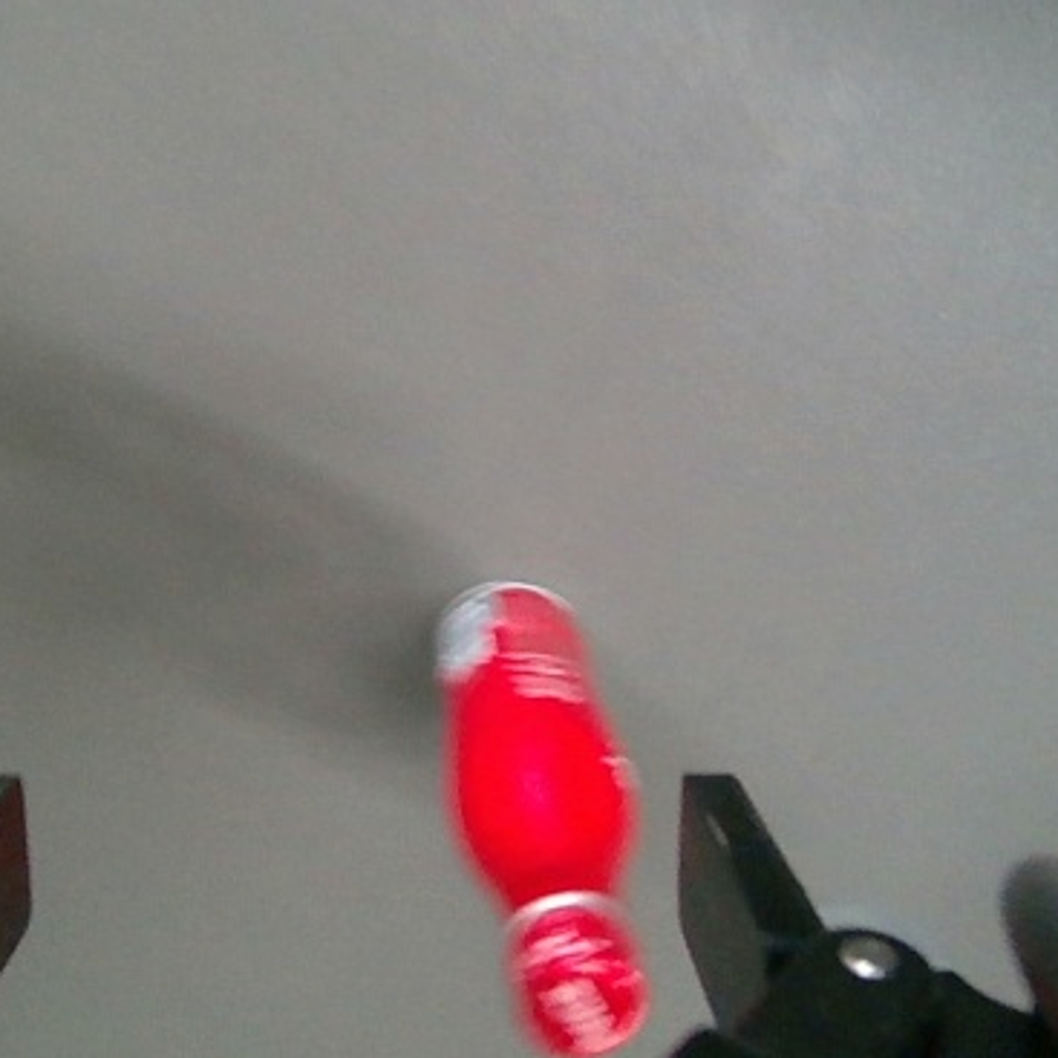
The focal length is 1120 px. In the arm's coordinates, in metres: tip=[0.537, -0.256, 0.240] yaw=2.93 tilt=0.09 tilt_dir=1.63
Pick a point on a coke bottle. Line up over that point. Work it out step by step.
Coke bottle: pixel (537, 802)
Spot straight below the gripper: (369, 423)
Error right in the image ≈ 0.042 m
Error up in the image ≈ -0.073 m
Image right, in the arm's axes = (cos(yaw), sin(yaw)) = (cos(2.93), sin(2.93)) = (-0.978, 0.210)
Image up, in the arm's axes = (-sin(yaw), cos(yaw)) = (-0.210, -0.978)
Move = error right × image right + error up × image up = 0.042 × (-0.978, 0.210) + (-0.073) × (-0.210, -0.978) = (-0.026, 0.080) m
Target = tip + move = (0.537, -0.256) + (-0.026, 0.080) = (0.511, -0.176) m
Distance to move = √((-0.026)² + 0.080²) = 0.084 m
Lined up to begin with (within 0.02 m)? 0.084 ≥ 0.02, so no
